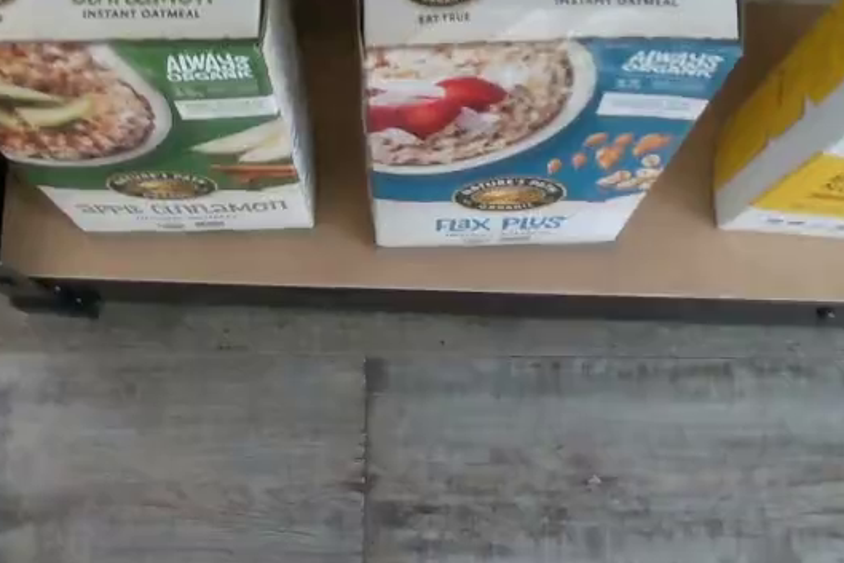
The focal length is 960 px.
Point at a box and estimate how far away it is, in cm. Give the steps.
Location: (532, 104)
Endpoints: (367, 111), (701, 111)
Apparent size = 701 - 367 = 334 px
True size ≈ 12.3 cm
Depth = focal length · true size / apparent size = 960 · 12.3 / 334 = 35.4 cm
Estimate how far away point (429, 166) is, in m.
0.41
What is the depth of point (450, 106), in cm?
35.7
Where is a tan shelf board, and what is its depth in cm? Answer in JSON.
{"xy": [670, 252], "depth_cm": 51.7}
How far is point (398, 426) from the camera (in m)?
0.59
